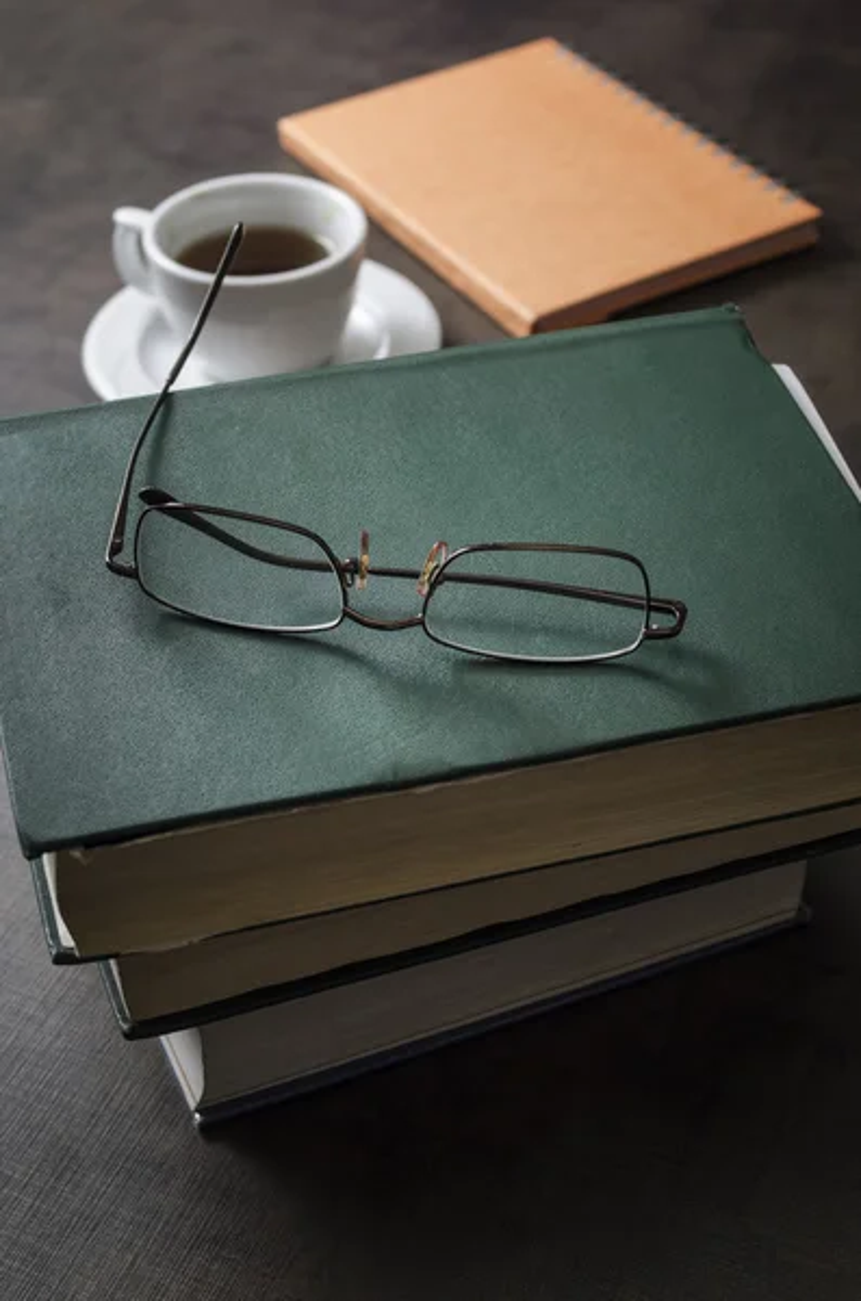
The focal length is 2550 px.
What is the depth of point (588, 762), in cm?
63.4
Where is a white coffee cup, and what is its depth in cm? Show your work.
Pixel: (248, 300)
Opposite edges: (113, 241), (352, 293)
Size in pixels = √((352 − 113)² + (293 − 241)²) = 245 px
Real size ≈ 8.4 cm
Distance = focal length × real size ÷ size in pixels = 2550 × 8.4 ÷ 245 = 87.4 cm
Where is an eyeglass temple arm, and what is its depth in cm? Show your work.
Pixel: (471, 580)
Opposite edges: (142, 497), (684, 619)
Size in pixels = √((684 − 142)² + (619 − 497)²) = 556 px
Real size ≈ 14.5 cm
Distance = focal length × real size ÷ size in pixels = 2550 × 14.5 ÷ 556 = 66.5 cm
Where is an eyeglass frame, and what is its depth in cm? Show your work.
Pixel: (361, 567)
Opposite edges: (126, 467), (673, 636)
Size in pixels = √((673 − 126)² + (636 − 467)²) = 573 px
Real size ≈ 14.8 cm
Distance = focal length × real size ÷ size in pixels = 2550 × 14.8 ÷ 573 = 65.9 cm
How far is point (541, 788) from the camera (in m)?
0.634
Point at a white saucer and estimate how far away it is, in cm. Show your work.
Pixel: (150, 341)
Opposite edges: (81, 354), (437, 315)
Size in pixels = √((437 − 81)² + (354 − 315)²) = 358 px
Real size ≈ 13.0 cm
Distance = focal length × real size ÷ size in pixels = 2550 × 13.0 ÷ 358 = 92.6 cm
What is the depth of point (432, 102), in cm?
106.8
